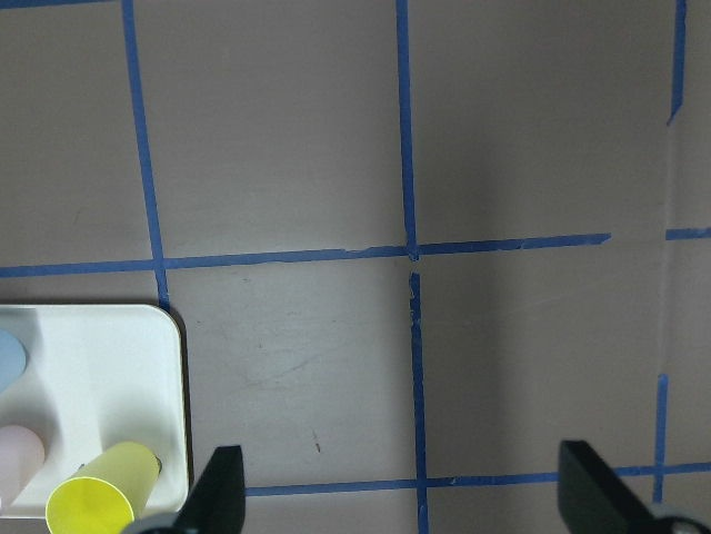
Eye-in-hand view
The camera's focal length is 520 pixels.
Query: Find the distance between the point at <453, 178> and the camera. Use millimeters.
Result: approx. 473 mm
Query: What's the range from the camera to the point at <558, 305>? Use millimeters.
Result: approx. 493 mm
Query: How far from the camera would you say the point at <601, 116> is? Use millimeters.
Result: approx. 464 mm
